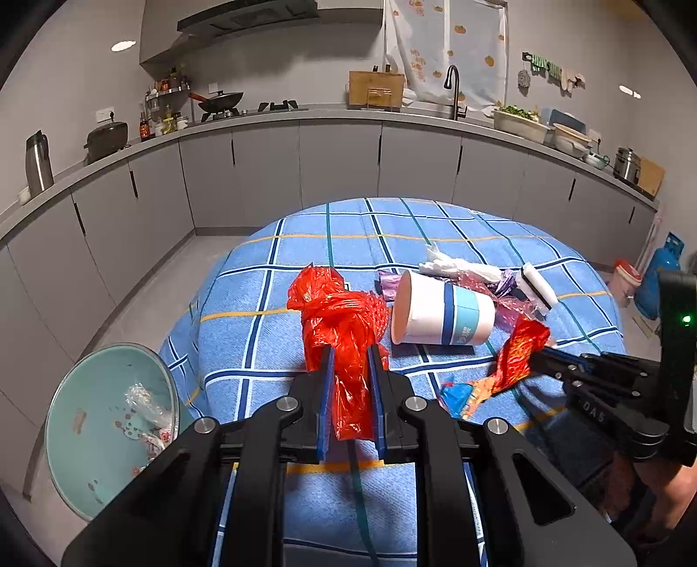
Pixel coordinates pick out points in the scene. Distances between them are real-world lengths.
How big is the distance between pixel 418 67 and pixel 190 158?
5.391ft

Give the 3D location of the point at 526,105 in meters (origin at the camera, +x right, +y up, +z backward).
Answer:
(1.332, 1.361, -1.342)

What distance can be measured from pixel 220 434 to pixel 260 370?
14.9cm

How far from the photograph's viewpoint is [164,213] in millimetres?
1290

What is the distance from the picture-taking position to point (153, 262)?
1.258 m

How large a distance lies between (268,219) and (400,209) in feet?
4.131

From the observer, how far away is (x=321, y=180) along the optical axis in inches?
54.73

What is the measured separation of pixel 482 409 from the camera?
188 mm

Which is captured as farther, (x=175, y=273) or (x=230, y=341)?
(x=175, y=273)

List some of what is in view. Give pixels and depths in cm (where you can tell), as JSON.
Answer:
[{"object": "red plastic bag", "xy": [339, 319], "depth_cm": 12.7}, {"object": "teal trash bin", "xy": [108, 428]}]

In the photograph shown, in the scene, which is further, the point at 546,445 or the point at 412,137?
the point at 412,137

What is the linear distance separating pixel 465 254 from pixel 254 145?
135.4cm

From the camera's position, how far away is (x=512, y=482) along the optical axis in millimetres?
42

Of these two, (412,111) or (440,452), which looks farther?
(412,111)

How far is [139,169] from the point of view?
3.259ft

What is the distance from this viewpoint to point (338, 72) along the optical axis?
1415 millimetres

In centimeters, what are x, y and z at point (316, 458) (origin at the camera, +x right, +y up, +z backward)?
(-0.9, -4.8, -6.4)

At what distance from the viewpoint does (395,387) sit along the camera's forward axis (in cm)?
8.9
